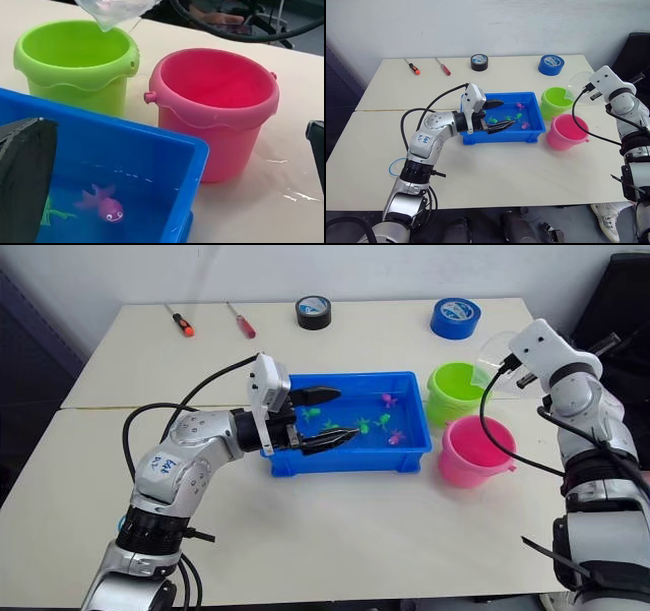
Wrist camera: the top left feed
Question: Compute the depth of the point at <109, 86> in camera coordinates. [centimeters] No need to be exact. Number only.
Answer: 32

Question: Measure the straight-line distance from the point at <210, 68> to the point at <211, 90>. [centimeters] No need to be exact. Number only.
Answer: 2

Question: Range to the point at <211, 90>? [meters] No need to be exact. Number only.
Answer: 0.37

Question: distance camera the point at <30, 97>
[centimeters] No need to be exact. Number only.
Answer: 32

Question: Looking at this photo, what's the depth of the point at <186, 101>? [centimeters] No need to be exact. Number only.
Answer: 29

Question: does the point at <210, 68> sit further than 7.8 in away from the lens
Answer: Yes

